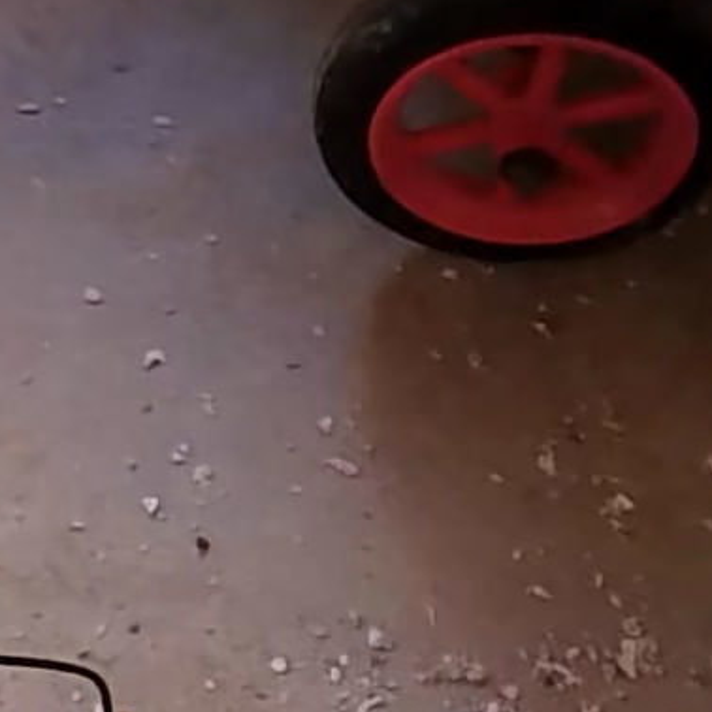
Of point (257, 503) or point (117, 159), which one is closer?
point (257, 503)

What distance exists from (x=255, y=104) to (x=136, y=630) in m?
0.45

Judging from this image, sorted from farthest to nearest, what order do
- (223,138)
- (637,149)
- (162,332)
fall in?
(223,138), (162,332), (637,149)

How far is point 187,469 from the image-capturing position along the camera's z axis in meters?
0.77

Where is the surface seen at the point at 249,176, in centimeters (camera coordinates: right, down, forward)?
(-8.8, -14.9, 89.1)

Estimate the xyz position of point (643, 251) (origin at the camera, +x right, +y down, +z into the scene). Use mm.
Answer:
(224, -82, 844)

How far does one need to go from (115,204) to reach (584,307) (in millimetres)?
383

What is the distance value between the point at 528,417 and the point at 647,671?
0.623 feet

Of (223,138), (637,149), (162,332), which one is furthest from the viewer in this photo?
(223,138)

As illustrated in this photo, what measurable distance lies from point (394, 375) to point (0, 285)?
312mm

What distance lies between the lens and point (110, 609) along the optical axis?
0.72m

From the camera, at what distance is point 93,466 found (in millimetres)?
764

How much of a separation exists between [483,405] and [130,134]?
14.93 inches

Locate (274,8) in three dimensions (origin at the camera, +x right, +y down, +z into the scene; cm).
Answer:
(-7.4, -31.5, 97.6)

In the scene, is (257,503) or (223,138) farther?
(223,138)

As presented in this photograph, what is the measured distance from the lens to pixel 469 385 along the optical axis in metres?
0.80

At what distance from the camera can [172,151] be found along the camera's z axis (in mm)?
907

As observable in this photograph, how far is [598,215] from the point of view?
768 mm

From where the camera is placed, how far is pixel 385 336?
81.2 centimetres

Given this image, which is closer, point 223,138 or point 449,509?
point 449,509

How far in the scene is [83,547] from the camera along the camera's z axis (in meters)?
0.74

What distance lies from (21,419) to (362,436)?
0.24m

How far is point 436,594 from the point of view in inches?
28.62
